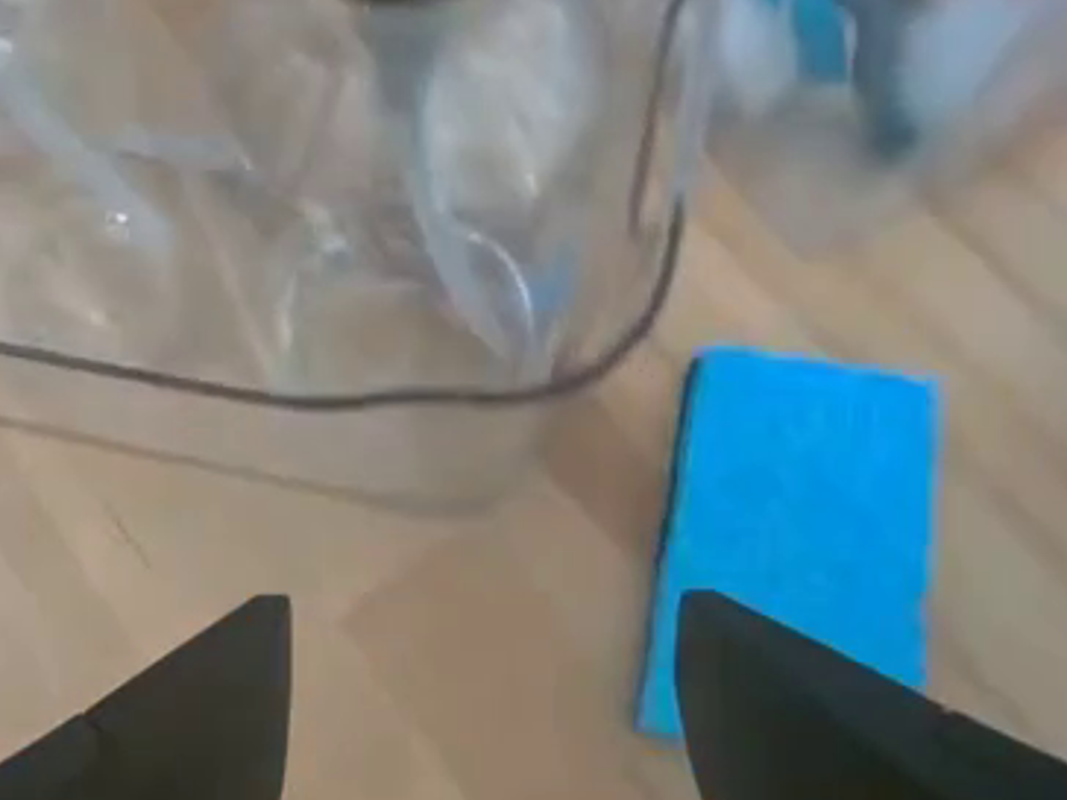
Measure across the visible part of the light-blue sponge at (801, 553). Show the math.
Actual size ≈ 6.6 cm
Endpoints: (659, 537), (930, 569)
Size in the image = √((930 − 659)² + (569 − 537)²) = 273 px
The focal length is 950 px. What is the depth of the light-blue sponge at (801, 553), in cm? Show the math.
Distance = focal length × actual size ÷ size in the image = 950 × 6.6 ÷ 273 = 23.0 cm
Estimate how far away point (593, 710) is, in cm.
23.9
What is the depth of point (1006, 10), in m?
0.25
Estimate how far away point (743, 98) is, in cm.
27.5
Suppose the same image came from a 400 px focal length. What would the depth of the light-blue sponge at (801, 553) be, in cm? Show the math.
Distance = focal length × actual size ÷ size in the image = 400 × 6.6 ÷ 273 = 9.7 cm
